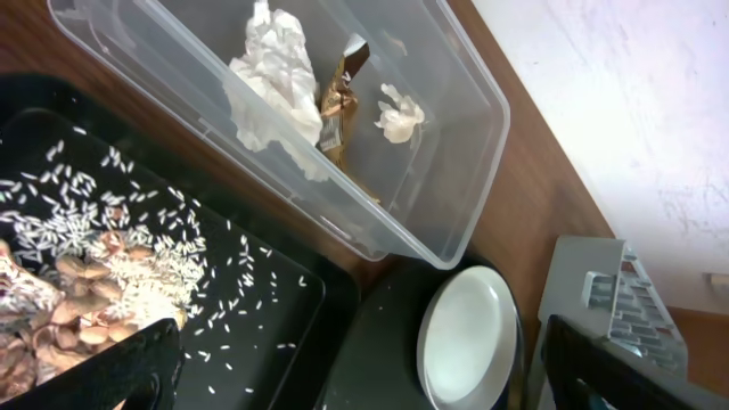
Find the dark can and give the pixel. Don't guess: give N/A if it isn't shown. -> N/A
Estimate depth: the grey plate. Round it. Don't guess: give N/A if it isn't shown. -> approximately 47 centimeters
